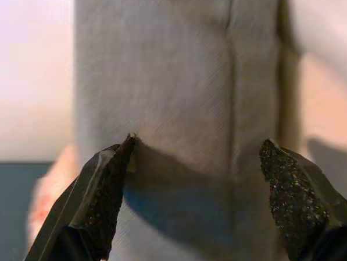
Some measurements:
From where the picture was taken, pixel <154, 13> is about 3.9 in away.
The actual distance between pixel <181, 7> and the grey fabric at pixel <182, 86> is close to 1.3 in.
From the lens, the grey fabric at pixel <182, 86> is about 3.9 in away.
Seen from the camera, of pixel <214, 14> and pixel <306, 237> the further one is pixel <214, 14>.
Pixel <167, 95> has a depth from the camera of 4.0 in.
